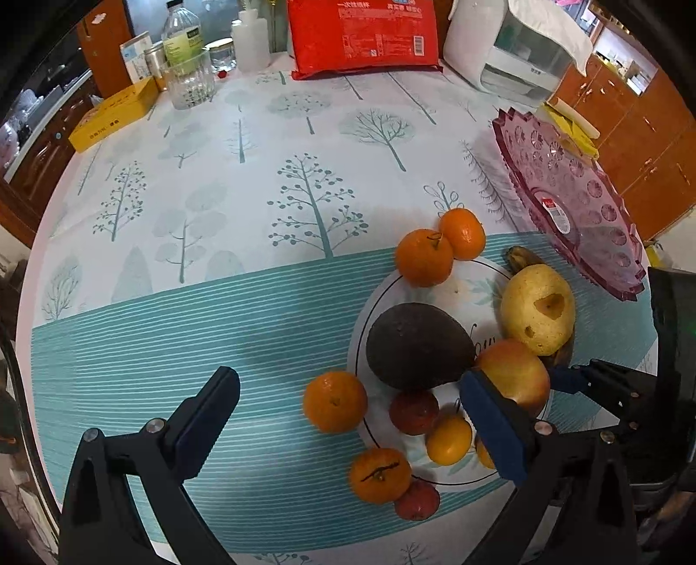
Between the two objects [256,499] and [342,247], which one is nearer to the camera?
[256,499]

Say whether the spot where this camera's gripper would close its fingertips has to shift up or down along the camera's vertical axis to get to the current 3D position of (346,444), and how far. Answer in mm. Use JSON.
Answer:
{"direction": "down", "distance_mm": 70}

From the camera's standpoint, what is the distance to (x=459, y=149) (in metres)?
0.28

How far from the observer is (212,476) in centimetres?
14.8

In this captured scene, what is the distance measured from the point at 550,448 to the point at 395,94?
43.5cm

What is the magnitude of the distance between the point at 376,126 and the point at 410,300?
0.729 feet

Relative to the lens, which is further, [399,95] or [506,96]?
[506,96]

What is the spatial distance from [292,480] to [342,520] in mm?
51

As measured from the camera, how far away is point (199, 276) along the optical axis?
7.81 inches

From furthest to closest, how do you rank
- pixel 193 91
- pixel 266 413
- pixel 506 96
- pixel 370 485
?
pixel 506 96 > pixel 193 91 > pixel 266 413 > pixel 370 485

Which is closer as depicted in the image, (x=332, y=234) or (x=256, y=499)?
(x=256, y=499)

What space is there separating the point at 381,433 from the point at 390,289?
110 millimetres

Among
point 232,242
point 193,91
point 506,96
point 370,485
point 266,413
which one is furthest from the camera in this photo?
point 506,96

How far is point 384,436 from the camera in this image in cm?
17.1

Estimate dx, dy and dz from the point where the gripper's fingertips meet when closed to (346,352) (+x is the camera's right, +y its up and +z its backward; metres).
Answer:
(0.000, -0.006, -0.059)

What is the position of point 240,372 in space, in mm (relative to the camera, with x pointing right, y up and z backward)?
(-77, -56, -178)

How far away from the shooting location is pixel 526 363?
134mm

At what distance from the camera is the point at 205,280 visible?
19.8 cm

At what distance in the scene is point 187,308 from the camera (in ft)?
0.62

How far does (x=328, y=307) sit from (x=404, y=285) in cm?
6.3

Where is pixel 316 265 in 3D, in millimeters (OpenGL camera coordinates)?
(-24, 23, -210)

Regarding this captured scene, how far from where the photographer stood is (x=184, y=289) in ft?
0.64

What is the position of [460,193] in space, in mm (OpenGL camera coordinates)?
(121, 109, -253)

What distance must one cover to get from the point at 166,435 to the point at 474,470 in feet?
0.70

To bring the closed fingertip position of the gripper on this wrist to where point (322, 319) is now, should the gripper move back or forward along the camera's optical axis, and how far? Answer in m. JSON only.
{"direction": "forward", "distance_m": 0.066}

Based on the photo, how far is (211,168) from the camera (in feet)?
0.78

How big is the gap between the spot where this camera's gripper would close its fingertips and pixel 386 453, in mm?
71
